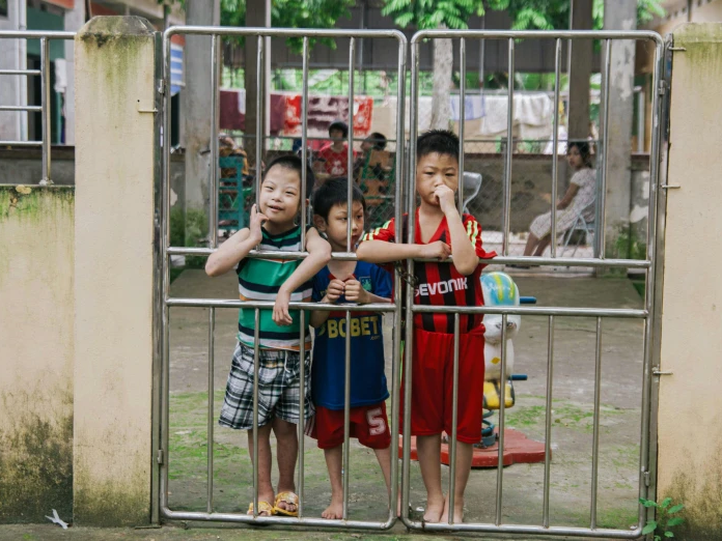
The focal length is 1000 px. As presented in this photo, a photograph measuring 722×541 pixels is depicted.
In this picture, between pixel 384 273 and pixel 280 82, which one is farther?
pixel 280 82

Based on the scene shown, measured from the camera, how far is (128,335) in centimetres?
404

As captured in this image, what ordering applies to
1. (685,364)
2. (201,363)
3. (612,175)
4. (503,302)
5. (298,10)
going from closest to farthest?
(685,364), (503,302), (201,363), (612,175), (298,10)

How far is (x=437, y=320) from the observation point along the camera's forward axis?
4013mm

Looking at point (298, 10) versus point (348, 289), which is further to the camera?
point (298, 10)

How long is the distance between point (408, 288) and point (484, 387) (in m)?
1.12

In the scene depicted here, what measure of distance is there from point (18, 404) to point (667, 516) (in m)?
2.69

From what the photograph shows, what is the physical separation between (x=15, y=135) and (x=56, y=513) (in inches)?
551

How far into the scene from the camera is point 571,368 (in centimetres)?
763

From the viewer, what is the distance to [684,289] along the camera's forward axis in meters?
3.84

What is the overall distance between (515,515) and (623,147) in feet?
26.1

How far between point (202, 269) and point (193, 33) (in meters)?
7.48

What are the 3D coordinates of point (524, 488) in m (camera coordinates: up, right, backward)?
(-1.04, 0.78, -4.74)

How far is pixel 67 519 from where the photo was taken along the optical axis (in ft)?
13.8

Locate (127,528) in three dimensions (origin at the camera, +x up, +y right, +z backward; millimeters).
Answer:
(-1058, -960, -4111)

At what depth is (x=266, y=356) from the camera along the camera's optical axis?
413 cm

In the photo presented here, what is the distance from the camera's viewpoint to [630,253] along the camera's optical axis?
37.8 feet

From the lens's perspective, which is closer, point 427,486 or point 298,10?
point 427,486

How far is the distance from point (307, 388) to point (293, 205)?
0.79 meters

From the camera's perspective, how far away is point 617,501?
14.9ft

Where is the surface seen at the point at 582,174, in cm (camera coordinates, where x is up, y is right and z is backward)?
(104, 241, -1085)

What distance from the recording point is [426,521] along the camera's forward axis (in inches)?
161

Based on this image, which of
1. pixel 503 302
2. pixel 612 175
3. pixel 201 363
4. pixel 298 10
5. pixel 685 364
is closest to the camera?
pixel 685 364
